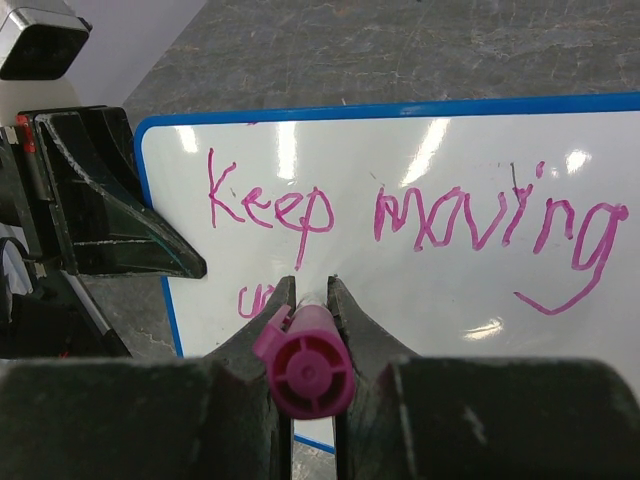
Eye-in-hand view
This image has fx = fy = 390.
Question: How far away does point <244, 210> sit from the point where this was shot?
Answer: 221 millimeters

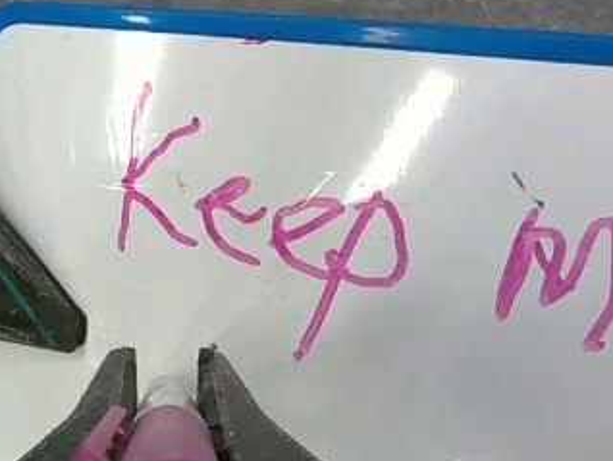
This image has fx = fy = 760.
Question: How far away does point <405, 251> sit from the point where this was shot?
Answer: 187 millimeters

